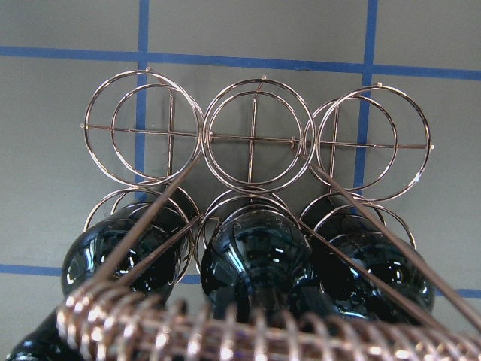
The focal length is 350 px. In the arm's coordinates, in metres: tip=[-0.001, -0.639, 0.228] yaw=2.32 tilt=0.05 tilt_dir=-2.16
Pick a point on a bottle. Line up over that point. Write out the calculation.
Bottle: at (256, 266)
Spot straight below the gripper: (256, 224)
Gap right in the picture ~ -0.005 m
Gap up in the picture ~ 0.015 m (as if seen from straight overhead; perspective puts the point's pixel below the landing spot)
Picture right, in the arm's axes = (cos(yaw), sin(yaw)) = (cos(2.32), sin(2.32)) = (-0.681, 0.732)
Picture up, in the arm's axes = (-sin(yaw), cos(yaw)) = (-0.732, -0.681)
Move = gap right * picture right + gap up * picture up = -0.005 * (-0.681, 0.732) + 0.015 * (-0.732, -0.681) = (-0.008, -0.014) m
New position = tip + move = (-0.001, -0.639) + (-0.008, -0.014) = (-0.009, -0.653) m
Distance to move = sqrt((-0.008)**2 + (-0.014)**2) = 0.016 m
Already lined up (within 0.02 m)? 0.016 < 0.02, so yes
